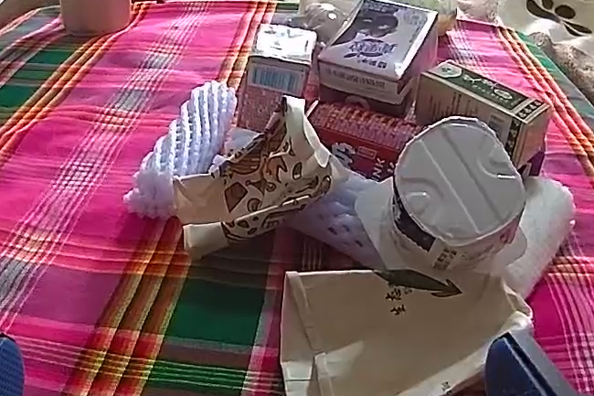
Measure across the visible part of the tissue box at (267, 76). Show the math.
Real size: about 3.3 cm
Opposite edges: (246, 70), (306, 88)
Size in the image = sqrt((306 - 246)^2 + (88 - 70)^2) = 63 px
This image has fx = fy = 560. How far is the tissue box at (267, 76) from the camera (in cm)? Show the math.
Depth = focal length * real size / size in the image = 560 * 3.3 / 63 = 29.3 cm
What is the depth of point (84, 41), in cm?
50.1
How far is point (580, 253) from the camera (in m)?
0.262
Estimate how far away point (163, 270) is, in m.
0.253
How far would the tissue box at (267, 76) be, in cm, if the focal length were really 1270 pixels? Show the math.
Depth = focal length * real size / size in the image = 1270 * 3.3 / 63 = 66.5 cm
